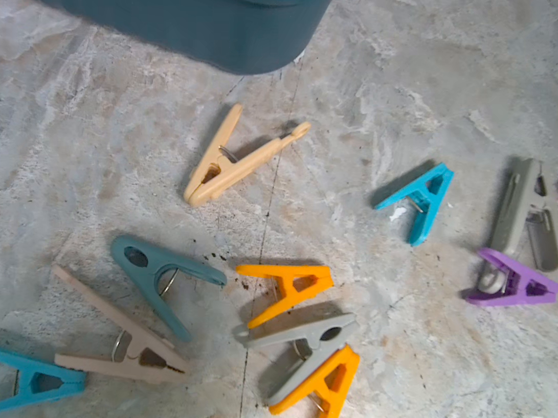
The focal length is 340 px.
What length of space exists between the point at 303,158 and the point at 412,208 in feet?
0.22

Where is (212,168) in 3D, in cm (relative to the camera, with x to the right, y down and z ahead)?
(-3.6, -1.9, 17.8)

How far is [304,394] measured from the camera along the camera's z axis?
156 mm

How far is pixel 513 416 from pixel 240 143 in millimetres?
192

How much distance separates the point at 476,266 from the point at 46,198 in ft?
0.77

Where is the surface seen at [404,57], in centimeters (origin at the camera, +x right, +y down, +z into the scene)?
(7.5, -8.7, 23.7)

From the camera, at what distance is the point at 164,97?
193 millimetres

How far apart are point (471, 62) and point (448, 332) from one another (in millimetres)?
160

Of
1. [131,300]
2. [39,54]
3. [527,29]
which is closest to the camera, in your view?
[131,300]

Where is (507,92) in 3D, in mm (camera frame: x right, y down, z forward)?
(138, -66, 246)

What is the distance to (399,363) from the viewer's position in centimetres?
18.2

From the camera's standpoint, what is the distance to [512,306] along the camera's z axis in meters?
0.21

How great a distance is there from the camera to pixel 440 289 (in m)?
0.20

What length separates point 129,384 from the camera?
14.8cm

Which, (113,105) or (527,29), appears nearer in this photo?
(113,105)

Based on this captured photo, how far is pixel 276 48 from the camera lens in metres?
0.18

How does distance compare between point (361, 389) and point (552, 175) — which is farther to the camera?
point (552, 175)

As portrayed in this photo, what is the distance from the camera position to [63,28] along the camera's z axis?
0.19 m

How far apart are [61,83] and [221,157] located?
0.10 metres

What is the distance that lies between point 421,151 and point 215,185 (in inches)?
4.95

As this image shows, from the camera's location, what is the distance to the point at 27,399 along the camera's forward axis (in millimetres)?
128

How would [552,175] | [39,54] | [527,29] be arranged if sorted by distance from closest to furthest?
[39,54], [552,175], [527,29]

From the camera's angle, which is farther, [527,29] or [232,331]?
[527,29]
